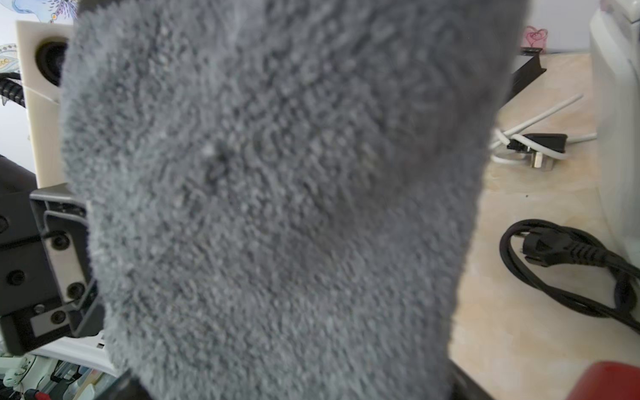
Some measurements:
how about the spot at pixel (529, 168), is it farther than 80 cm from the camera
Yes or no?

no

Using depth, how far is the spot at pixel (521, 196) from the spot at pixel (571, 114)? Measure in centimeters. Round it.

Just about 13 cm.

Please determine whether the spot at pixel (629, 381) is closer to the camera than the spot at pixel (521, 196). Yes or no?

yes

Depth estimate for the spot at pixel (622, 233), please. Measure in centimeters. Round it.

Close to 30 cm.

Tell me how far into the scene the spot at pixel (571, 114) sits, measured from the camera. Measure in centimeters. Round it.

Its depth is about 42 cm.

